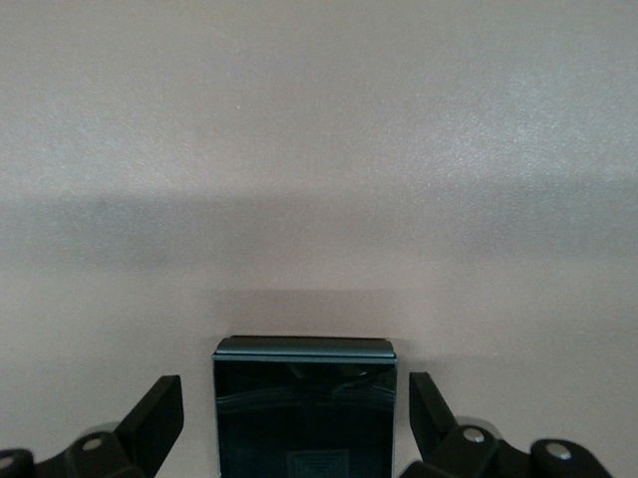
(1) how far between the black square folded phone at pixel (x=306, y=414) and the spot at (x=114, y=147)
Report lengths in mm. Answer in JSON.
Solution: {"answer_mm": 131}
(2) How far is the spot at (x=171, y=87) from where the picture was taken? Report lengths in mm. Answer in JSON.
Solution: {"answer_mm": 150}
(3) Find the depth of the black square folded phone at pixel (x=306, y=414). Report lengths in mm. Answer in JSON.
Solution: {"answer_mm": 149}
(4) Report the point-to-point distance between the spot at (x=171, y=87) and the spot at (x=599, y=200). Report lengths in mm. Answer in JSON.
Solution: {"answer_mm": 172}
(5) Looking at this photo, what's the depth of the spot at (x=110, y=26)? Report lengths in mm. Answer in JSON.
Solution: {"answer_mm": 148}
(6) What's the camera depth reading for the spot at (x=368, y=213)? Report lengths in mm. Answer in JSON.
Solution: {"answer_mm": 153}
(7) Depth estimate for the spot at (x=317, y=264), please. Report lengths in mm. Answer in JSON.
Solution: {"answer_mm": 158}
